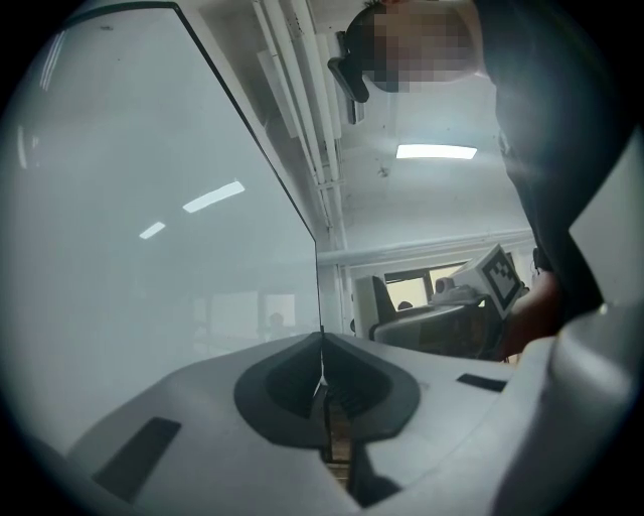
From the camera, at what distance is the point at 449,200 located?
280.4 centimetres

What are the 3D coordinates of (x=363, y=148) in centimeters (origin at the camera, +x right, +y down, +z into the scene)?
(62.0, -164.0, 195.0)

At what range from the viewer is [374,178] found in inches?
100.90

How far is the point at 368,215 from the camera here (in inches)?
114.63

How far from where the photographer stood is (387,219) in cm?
281.8

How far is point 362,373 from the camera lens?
0.212 ft

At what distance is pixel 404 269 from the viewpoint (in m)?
2.685

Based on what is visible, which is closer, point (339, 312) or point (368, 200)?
point (339, 312)

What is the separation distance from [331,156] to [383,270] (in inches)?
82.22

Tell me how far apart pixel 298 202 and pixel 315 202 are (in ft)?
3.233

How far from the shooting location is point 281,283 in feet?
1.542

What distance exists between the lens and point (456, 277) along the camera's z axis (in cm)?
15.6

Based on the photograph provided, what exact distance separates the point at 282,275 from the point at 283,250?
92 mm

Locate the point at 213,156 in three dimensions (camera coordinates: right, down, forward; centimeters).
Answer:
(-20.6, -19.3, 22.1)

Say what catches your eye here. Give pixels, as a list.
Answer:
- whiteboard (151, 221)

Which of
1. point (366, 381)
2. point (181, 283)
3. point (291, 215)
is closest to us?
point (366, 381)

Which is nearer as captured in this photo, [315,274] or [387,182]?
[315,274]

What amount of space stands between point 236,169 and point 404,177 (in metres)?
3.094
